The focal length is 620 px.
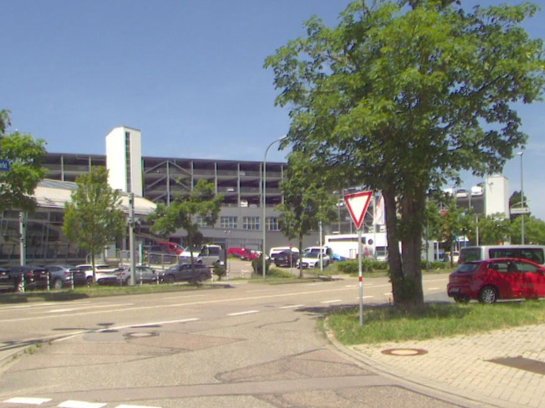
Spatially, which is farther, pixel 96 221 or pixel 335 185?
pixel 96 221

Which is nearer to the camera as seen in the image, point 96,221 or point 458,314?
point 458,314

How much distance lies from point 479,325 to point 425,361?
3.62 metres

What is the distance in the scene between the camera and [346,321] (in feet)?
47.3

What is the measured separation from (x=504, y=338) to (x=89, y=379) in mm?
7768

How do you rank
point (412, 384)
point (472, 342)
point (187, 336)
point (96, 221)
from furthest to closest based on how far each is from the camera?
point (96, 221)
point (187, 336)
point (472, 342)
point (412, 384)

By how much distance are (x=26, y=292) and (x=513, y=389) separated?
85.4ft

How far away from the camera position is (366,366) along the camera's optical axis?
956cm

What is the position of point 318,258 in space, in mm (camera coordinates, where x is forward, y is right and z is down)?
(59650, 4370, 5120)

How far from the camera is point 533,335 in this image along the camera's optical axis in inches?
474

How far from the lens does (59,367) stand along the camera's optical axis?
8.98 m

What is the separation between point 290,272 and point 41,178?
2710cm

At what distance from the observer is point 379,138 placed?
55.0ft

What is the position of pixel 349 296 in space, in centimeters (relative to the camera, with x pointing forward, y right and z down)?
(2813, 348, 404)

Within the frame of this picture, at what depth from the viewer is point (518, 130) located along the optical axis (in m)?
16.2

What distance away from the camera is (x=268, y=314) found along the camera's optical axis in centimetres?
1871

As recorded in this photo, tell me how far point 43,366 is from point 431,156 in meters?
8.80

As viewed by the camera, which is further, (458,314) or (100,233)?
(100,233)

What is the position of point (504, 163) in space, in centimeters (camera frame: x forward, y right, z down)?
(1714, 615, -101)

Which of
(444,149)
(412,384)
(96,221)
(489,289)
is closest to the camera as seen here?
(412,384)

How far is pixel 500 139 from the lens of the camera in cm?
1691

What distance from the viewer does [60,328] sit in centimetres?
1475

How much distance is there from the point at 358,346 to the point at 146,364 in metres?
4.04
